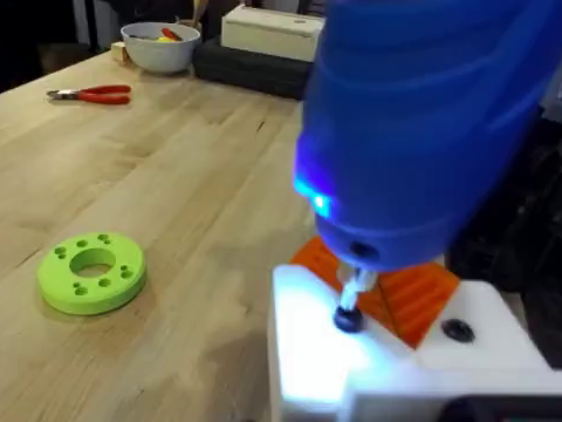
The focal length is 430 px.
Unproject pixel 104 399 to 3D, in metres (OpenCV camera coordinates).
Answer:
(-0.121, 0.129, 0.285)

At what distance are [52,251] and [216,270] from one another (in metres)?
0.147

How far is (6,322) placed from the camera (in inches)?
12.73

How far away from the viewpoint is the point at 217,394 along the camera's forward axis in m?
0.300

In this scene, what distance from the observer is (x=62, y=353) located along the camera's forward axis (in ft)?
1.012

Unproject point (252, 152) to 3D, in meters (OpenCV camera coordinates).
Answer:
(-0.041, -0.083, 0.608)

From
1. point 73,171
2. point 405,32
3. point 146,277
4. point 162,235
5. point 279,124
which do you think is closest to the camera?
point 405,32

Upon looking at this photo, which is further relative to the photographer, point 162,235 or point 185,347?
point 162,235

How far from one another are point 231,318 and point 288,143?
352mm

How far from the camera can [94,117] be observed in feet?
2.116

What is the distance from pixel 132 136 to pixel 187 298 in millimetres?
330

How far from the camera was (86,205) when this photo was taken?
460 mm

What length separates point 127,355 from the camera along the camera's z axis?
1.034 ft

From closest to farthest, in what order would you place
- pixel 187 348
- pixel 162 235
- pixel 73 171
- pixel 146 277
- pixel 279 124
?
pixel 187 348
pixel 146 277
pixel 162 235
pixel 73 171
pixel 279 124

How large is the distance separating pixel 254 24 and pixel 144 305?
2.017 feet

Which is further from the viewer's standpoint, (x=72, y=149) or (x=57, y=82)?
(x=57, y=82)

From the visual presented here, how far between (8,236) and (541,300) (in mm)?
1669

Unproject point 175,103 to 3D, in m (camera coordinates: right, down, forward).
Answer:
(-0.182, -0.184, 0.724)

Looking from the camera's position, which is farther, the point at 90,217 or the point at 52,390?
the point at 90,217

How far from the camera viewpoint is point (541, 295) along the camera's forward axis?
157.5cm

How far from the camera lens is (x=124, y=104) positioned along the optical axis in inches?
27.40

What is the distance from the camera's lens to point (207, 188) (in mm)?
519

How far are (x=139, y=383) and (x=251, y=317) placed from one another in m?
0.104
